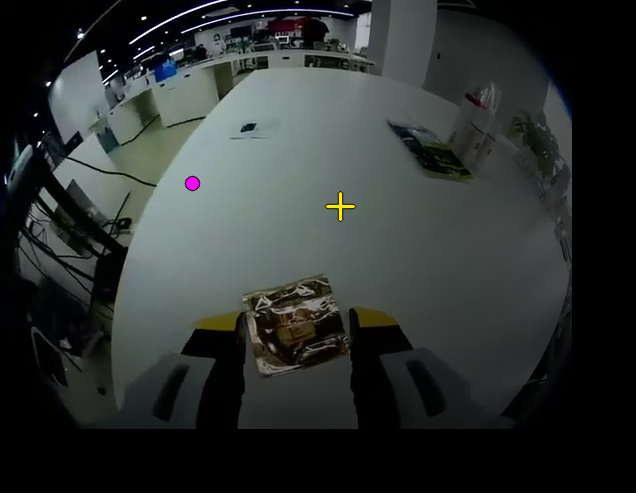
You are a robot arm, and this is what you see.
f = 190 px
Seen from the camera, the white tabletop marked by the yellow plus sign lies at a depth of 174 millimetres.
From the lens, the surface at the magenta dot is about 198 millimetres away.
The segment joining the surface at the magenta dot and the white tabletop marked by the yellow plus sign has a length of 169 millimetres.
